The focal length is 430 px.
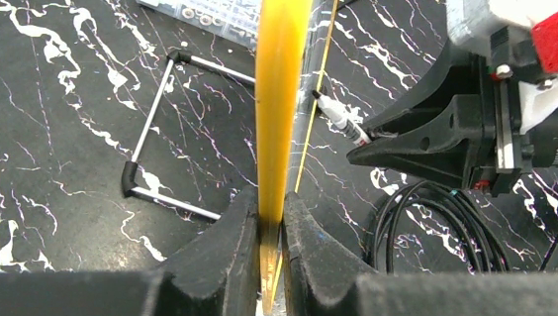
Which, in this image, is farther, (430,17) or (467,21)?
(430,17)

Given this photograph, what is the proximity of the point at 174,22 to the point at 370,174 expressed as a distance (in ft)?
0.861

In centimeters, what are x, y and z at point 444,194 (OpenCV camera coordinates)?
(18.1, 4.0, 46.8)

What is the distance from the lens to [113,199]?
0.360 meters

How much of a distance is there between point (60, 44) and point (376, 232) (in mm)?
350

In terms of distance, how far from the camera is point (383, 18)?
0.558m

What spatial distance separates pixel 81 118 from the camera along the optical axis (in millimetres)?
375

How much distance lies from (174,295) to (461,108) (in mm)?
196

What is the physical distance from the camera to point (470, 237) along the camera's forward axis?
0.475 metres

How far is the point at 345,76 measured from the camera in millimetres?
499

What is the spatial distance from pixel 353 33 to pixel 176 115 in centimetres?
25.3

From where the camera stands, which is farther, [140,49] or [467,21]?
[140,49]

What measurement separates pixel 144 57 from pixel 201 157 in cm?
11.5

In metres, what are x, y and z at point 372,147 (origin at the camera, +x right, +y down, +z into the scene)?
(0.062, -0.007, 0.282)

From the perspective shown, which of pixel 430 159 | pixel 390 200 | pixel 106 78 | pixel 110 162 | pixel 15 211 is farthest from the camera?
pixel 390 200

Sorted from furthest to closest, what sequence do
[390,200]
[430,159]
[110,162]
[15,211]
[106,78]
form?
[390,200] → [106,78] → [110,162] → [15,211] → [430,159]

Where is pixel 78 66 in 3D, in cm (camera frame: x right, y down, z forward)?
(-18.5, -8.4, 39.0)

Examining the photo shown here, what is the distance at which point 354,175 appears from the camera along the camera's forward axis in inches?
17.81

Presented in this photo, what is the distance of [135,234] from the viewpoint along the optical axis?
357 mm

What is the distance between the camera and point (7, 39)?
0.376 m

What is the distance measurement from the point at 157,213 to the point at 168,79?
134 mm

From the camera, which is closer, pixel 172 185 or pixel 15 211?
pixel 15 211

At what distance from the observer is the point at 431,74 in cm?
24.3
